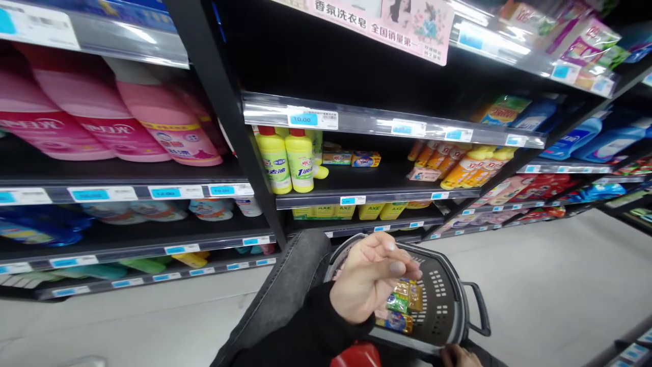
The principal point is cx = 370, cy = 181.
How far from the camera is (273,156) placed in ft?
1.143

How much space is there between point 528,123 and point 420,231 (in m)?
0.900

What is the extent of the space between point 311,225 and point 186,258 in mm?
531

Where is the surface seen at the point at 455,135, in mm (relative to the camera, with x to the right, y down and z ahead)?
(198, -141, 379)

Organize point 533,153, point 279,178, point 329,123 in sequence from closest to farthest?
point 329,123, point 279,178, point 533,153

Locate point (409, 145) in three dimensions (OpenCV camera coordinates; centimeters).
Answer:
(19.0, -23.5, 78.6)

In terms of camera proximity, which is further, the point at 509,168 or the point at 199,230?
the point at 199,230

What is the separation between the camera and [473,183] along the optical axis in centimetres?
66.4

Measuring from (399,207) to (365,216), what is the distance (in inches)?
6.40

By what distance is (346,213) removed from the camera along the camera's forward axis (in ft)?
2.268

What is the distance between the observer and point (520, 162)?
0.580m

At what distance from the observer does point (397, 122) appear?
1.048 feet

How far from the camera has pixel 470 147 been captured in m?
0.576

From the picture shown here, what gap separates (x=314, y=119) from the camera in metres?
0.274

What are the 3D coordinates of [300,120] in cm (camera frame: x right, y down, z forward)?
(-11.4, -13.4, 26.8)

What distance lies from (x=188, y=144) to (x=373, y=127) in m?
0.389

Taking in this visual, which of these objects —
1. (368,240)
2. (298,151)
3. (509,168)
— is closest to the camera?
(368,240)

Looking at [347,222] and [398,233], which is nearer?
[347,222]

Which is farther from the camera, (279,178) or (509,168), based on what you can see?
(509,168)

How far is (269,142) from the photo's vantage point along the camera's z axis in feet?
1.066

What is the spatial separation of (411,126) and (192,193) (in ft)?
1.637

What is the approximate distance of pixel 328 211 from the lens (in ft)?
2.197

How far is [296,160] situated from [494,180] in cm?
73.5
